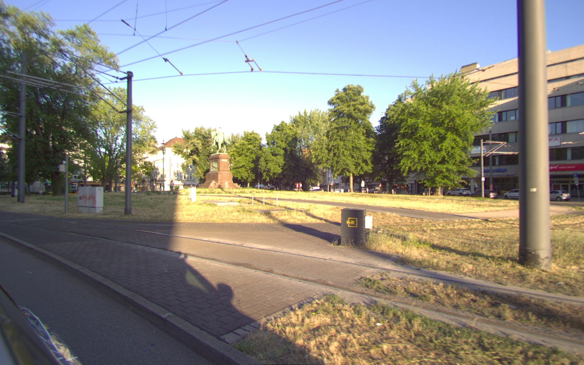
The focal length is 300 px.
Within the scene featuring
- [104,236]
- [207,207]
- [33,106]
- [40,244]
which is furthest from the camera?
[33,106]

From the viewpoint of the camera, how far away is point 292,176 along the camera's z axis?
6496 cm

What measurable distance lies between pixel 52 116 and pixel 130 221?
30.1m

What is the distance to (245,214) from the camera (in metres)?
14.6

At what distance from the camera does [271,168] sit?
6234cm

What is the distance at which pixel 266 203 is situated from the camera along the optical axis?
23.2m

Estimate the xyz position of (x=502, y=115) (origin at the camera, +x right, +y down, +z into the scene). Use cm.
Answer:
(3954, -1178, 5595)

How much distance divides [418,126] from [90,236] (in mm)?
38614

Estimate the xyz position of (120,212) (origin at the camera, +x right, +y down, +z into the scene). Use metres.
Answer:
(-9.11, 1.65, 16.59)

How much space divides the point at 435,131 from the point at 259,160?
44.0 meters

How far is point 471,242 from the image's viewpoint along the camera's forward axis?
8086 mm

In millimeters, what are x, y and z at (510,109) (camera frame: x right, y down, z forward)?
(40019, -12466, 54500)

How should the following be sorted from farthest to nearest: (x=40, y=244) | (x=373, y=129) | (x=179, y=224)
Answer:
(x=373, y=129)
(x=179, y=224)
(x=40, y=244)

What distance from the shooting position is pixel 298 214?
580 inches

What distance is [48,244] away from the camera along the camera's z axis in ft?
24.5

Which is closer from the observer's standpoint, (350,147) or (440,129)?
(440,129)

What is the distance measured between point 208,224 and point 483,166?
6115 cm

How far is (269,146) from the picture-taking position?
65777 mm

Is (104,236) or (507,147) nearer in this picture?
(104,236)

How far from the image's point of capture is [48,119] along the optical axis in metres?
32.1

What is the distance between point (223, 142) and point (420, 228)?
145ft

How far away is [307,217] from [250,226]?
378 centimetres

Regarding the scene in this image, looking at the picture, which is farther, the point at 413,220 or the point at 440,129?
the point at 440,129
